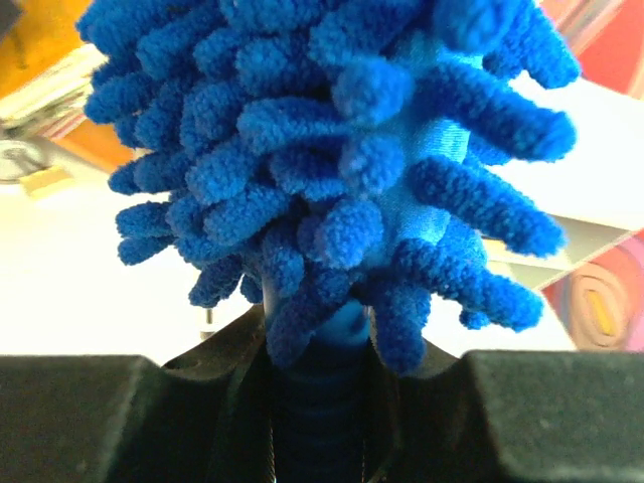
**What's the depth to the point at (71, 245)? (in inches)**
around 20.3 in

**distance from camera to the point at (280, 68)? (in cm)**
around 6.2 cm

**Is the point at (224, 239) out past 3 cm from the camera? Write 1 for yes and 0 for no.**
1

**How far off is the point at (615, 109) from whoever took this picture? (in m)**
around 0.582 m

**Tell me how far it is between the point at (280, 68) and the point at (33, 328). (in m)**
around 0.517 m

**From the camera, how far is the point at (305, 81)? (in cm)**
around 6.4 cm

